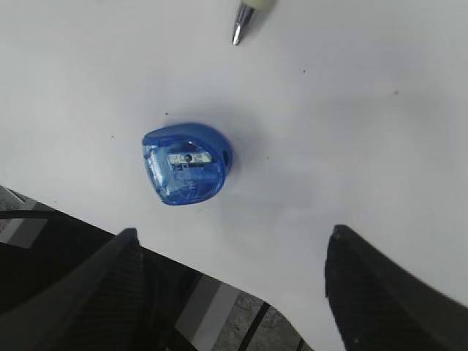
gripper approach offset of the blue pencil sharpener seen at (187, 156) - 1.9 in
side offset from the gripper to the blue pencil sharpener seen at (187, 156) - 0.8 in left
